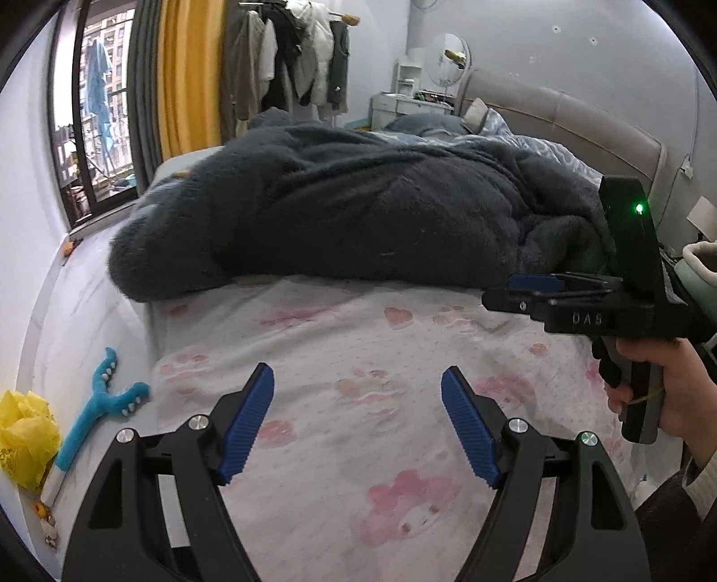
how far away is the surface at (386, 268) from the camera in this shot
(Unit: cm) 31.3 cm
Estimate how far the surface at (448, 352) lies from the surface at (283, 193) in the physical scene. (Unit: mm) 236 mm
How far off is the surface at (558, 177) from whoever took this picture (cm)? 31.3 cm
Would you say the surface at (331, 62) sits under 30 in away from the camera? no
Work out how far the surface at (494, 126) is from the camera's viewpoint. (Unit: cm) 120.5 cm
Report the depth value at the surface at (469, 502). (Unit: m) 0.140 m
